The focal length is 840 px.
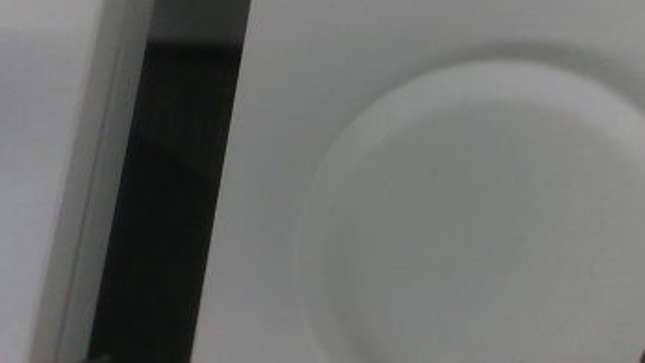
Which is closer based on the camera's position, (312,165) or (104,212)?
(312,165)

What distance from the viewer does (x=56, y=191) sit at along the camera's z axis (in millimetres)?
448

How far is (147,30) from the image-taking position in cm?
49.5

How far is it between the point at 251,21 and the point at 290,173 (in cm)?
9.1

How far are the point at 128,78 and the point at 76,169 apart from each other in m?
0.06

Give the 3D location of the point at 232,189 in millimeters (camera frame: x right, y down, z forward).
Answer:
(-46, 4, 435)

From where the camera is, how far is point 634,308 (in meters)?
0.36

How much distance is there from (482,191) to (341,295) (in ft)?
0.27

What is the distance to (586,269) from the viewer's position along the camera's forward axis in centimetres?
37.4

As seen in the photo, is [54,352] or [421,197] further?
[54,352]

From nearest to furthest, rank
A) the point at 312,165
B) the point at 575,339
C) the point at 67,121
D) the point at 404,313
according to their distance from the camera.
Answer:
the point at 575,339 → the point at 404,313 → the point at 312,165 → the point at 67,121

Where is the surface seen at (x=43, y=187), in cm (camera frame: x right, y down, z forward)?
(-14.6, 0.4, 45.1)

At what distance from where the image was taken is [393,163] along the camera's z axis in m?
0.41

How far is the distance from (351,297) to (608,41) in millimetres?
176

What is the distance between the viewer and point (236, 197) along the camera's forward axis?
433mm

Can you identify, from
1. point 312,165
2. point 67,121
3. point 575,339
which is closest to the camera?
point 575,339

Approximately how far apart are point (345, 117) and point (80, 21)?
6.37 inches

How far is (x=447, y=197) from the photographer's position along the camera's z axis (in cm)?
40.0

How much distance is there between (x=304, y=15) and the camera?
0.45 meters

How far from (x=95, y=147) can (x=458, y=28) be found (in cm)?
20.3

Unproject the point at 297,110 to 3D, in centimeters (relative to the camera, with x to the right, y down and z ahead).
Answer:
(-1.3, -3.7, 43.8)

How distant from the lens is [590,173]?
384 millimetres

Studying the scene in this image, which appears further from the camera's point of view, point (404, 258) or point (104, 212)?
point (104, 212)
